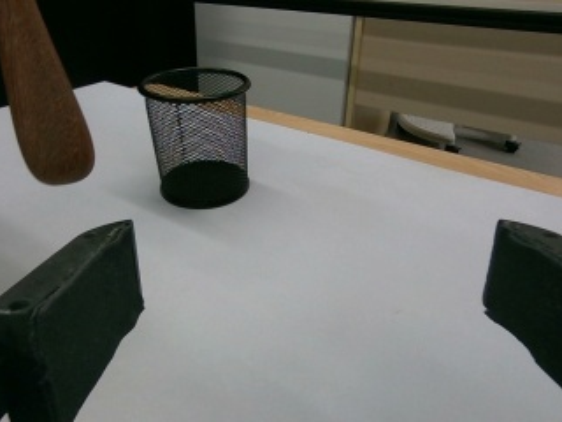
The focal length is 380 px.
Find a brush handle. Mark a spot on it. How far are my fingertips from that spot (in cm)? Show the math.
Where the fingertips would meet: at (308, 232), depth ≈ 11.2 cm
Brush handle: at (53, 134), depth ≈ 17.0 cm
Forward = object depth - fingertip depth = 17.0 - 11.2 = 5.8 cm
Right of the fingertips ≈ -11.0 cm
Down from the fingertips ≈ -4.0 cm
Total distance = √(forward² + right² + down²) = √(5.8² + (-11.0)² + (-4.0)²) = 13.1 cm
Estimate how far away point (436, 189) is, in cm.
36.7
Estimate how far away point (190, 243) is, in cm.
29.2
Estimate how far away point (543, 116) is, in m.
1.21
